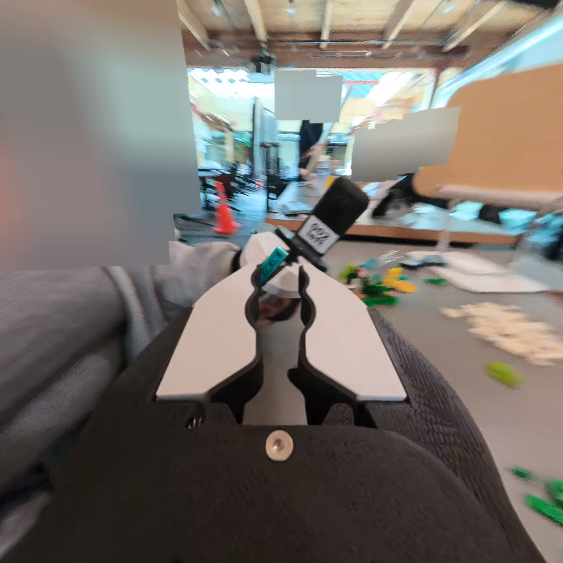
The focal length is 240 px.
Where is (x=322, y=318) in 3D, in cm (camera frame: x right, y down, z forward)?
(1.5, 1.4, 8.9)

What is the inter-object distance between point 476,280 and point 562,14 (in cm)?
507.5

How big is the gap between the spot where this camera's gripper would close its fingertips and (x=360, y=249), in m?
0.55

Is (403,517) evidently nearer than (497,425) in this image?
Yes

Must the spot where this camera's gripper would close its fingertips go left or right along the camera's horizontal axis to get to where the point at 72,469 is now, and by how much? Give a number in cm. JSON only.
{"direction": "left", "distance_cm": 4.4}

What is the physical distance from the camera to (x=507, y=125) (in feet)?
1.48

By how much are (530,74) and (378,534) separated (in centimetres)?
71.5

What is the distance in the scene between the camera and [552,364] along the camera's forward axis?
27.9 cm

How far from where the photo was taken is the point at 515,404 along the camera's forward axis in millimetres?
228

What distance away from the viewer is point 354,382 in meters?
0.07

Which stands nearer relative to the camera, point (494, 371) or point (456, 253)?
point (494, 371)

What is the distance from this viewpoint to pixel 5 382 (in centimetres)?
16.9

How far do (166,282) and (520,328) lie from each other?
50.0 centimetres

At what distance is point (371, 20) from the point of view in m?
4.28

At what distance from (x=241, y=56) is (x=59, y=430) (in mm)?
6638

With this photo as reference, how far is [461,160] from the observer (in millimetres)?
503

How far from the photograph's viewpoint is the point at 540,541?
0.14 meters

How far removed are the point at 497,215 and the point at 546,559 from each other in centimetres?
294.4

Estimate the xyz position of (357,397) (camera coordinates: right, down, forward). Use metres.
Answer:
(0.020, 0.031, 0.063)

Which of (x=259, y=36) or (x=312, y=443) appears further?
(x=259, y=36)

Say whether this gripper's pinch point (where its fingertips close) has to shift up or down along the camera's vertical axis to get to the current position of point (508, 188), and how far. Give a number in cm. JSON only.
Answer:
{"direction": "up", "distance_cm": 16.7}

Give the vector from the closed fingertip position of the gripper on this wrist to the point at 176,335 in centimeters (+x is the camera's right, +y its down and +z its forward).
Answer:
(-3.6, 2.7, -6.3)

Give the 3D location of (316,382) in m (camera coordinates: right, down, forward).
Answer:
(0.010, 0.030, 0.070)

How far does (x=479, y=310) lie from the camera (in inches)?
14.73

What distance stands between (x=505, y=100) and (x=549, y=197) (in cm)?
21.7

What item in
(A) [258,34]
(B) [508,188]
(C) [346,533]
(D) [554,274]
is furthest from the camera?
(A) [258,34]

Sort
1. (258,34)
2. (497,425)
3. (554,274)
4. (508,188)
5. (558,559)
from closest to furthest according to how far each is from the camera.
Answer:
1. (558,559)
2. (497,425)
3. (508,188)
4. (554,274)
5. (258,34)
